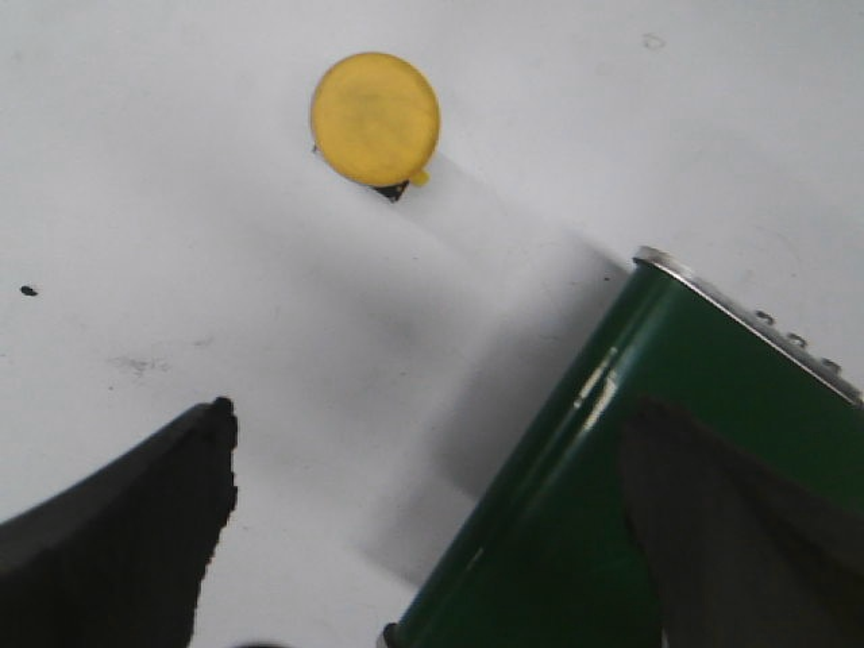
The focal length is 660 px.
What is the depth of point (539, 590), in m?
0.21
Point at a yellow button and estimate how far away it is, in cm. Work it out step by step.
Location: (375, 118)
Edges: (313, 98), (436, 139)
Apparent size = √((436 - 313)² + (139 - 98)²) = 130 px
Real size ≈ 3.8 cm
Depth = focal length · real size / apparent size = 660 · 3.8 / 130 = 19.3 cm
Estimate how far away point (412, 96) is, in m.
0.20
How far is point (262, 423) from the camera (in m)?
0.28
